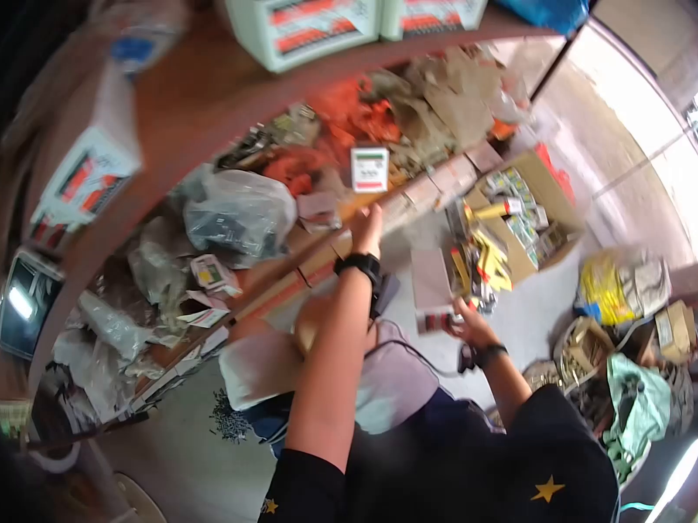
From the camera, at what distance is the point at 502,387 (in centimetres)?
37.1

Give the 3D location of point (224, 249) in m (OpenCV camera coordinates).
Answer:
(-0.250, -0.024, 0.498)

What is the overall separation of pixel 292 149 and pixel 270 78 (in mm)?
338

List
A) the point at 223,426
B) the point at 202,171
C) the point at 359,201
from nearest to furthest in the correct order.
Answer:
the point at 202,171, the point at 359,201, the point at 223,426

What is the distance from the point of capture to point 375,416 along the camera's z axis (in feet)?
1.08

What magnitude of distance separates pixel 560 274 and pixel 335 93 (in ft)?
3.22

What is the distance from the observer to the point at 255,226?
18.80 inches

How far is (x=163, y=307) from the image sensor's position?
0.47 m

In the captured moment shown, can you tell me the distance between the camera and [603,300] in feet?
2.17

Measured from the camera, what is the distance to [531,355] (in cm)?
77.1

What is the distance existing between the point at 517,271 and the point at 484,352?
1.620 ft

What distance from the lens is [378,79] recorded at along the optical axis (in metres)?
0.52

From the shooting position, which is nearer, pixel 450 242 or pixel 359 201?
pixel 359 201

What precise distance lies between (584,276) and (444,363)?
0.69 meters

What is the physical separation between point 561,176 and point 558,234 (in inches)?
11.18

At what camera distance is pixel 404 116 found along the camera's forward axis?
1.739ft

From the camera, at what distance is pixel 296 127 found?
1.674ft

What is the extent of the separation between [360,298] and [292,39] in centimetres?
29.1

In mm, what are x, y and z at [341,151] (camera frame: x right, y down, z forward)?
(-19, -229, 529)

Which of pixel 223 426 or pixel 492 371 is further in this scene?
pixel 223 426

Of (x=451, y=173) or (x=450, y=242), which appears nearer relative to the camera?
(x=451, y=173)

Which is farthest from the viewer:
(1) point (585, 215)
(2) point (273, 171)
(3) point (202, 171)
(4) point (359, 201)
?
(1) point (585, 215)

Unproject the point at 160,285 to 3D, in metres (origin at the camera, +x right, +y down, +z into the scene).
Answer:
(-0.385, 0.046, 0.446)
